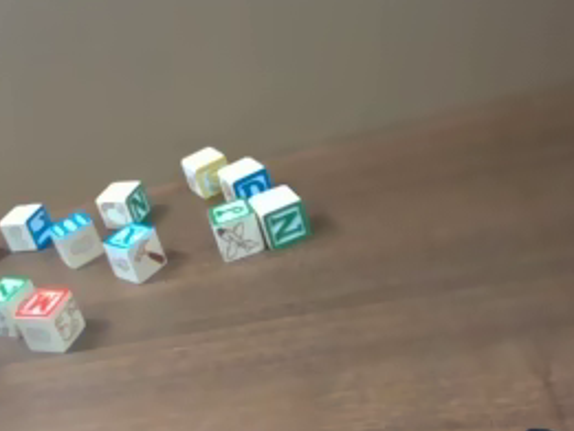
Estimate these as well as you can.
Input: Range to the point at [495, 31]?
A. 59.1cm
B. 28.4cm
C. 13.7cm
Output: A
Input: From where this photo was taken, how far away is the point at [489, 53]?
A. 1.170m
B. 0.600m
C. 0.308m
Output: B
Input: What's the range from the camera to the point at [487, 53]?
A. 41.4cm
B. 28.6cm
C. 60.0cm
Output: C
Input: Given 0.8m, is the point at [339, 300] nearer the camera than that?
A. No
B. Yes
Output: B
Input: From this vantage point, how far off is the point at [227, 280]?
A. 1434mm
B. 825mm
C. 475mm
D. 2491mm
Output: C
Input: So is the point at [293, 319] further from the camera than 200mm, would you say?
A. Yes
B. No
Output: A
